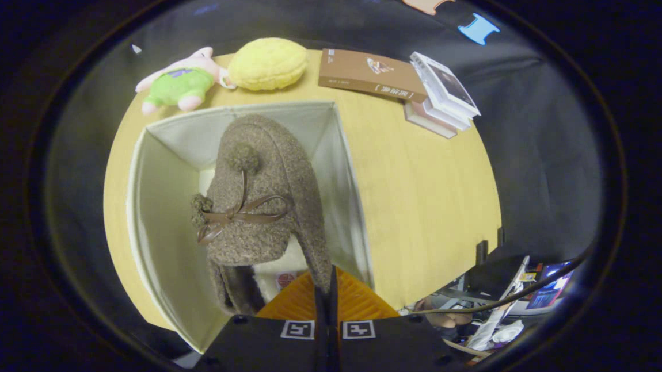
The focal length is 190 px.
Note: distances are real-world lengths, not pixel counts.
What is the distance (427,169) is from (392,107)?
201mm

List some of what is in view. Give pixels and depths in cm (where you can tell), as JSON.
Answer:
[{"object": "yellow cushion", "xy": [268, 63], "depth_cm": 25.4}, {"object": "shoe", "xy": [262, 206]}, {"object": "leather bow", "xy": [239, 214]}, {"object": "open storage box", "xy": [156, 214]}, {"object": "brown book", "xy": [363, 73], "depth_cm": 35.9}, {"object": "wooden table", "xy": [418, 203], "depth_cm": 37.1}]

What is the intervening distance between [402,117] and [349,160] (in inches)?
14.42

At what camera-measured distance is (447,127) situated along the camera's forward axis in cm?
42.2

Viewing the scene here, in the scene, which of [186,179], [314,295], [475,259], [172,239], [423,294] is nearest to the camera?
[314,295]

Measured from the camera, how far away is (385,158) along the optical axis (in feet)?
1.23

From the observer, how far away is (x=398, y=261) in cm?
32.7

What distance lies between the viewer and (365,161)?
0.36m

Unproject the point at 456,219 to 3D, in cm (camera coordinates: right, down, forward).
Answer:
(31.7, 9.0, 39.2)

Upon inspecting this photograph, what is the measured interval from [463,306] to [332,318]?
212.6 cm

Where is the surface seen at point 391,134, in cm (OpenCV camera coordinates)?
(13.6, -13.6, 39.8)

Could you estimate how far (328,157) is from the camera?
202 mm

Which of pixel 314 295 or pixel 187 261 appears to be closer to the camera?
pixel 314 295

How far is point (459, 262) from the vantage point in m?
0.36

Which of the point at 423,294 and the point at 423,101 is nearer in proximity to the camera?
the point at 423,294

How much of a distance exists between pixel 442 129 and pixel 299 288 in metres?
0.53

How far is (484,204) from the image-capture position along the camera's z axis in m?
0.44

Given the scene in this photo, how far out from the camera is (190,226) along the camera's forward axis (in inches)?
7.63
